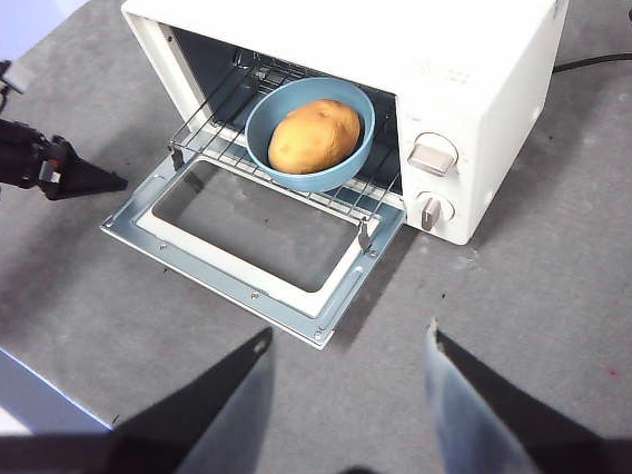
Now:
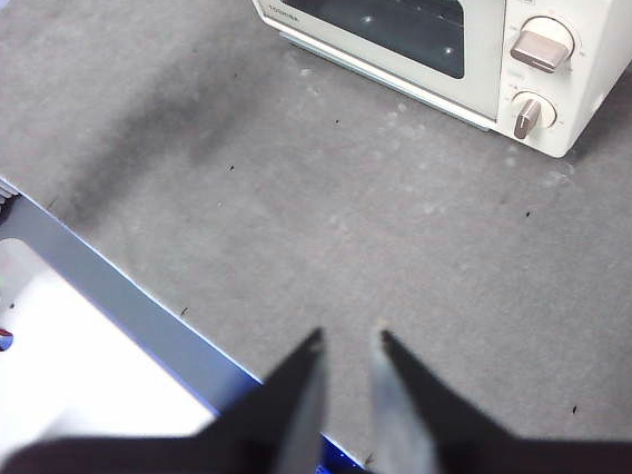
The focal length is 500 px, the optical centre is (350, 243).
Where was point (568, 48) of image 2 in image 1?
[453, 157]
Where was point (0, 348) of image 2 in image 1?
out of view
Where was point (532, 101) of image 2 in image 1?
[432, 199]
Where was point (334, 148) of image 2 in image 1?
[264, 246]
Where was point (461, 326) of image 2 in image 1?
[393, 407]
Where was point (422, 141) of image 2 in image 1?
[345, 236]
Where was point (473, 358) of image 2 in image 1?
[406, 438]
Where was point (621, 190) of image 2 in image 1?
[520, 270]
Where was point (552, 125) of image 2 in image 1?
[452, 218]
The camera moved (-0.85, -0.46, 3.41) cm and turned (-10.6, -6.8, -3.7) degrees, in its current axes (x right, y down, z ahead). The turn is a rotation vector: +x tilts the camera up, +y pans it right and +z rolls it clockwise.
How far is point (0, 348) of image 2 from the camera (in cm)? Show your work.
Same point in image 1: out of view, so can't triangulate
Depth by eye ≈ 49.3 cm
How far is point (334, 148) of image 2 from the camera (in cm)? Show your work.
Same point in image 1: (264, 246)
Lens distortion: small
Corrected for the turn = (264, 246) rotated by (10.6, 6.8, 3.7) degrees = (326, 149)
Disparity in x = 326 - 334 = -8 px, too small to triangulate
Depth by eye ≈ 51.8 cm
